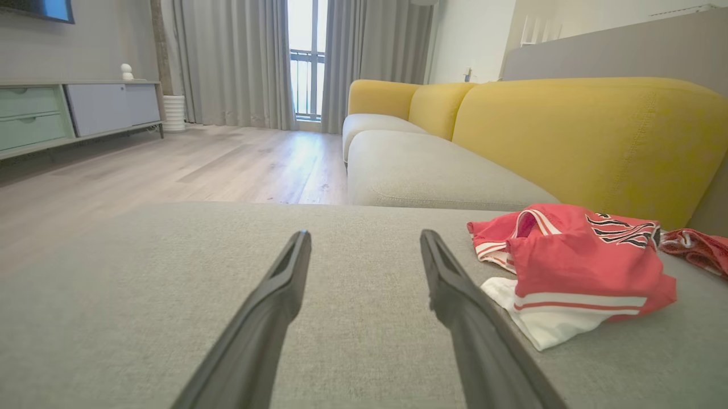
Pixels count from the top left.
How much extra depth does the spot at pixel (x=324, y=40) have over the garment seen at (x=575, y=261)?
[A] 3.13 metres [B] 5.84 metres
A
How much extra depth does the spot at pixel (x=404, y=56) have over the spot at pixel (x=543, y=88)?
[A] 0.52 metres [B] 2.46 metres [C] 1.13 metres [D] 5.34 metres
B
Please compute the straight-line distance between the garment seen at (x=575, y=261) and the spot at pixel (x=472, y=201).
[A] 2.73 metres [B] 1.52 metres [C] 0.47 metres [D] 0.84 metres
C
